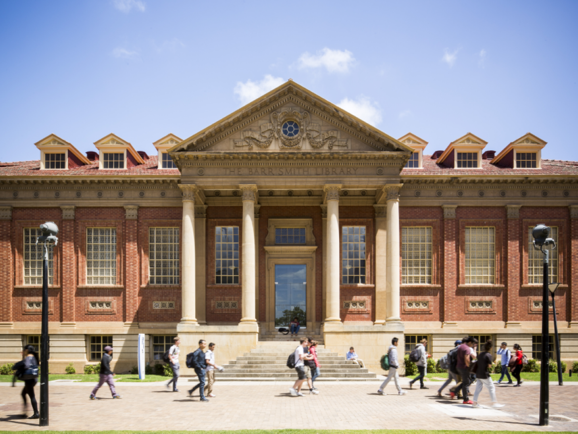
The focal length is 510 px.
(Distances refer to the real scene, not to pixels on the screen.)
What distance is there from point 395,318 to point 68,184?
19488 millimetres

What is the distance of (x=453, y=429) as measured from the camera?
11.9 metres

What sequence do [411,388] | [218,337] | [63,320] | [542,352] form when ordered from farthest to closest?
[63,320], [218,337], [411,388], [542,352]

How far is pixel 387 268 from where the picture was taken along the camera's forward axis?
2522 cm

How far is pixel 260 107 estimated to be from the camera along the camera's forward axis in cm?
2541

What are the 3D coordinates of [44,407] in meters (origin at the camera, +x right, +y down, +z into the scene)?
(-5.96, 4.65, 12.32)

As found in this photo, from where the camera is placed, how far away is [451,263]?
95.1 ft

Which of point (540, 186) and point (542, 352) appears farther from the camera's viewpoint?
point (540, 186)

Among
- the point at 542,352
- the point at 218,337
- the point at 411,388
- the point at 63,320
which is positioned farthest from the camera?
the point at 63,320

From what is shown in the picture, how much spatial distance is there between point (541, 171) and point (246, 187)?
17579 mm

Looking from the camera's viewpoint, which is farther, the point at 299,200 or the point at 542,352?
the point at 299,200

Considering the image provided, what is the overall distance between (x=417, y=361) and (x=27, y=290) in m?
22.4

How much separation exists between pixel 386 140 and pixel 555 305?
14.2 meters

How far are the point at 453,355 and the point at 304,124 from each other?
45.6ft

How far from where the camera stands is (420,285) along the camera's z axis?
94.8 feet

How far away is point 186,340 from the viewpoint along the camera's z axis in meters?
24.3

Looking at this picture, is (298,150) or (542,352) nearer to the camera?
(542,352)

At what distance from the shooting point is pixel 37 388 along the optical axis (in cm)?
1927

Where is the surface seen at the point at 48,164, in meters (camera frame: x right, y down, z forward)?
(-14.49, -3.14, 30.48)

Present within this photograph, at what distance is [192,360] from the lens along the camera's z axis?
52.1 feet

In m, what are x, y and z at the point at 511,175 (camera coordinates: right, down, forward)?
(12.54, -2.32, 28.44)

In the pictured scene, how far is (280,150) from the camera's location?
83.3ft

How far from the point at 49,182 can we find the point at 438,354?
78.9 feet
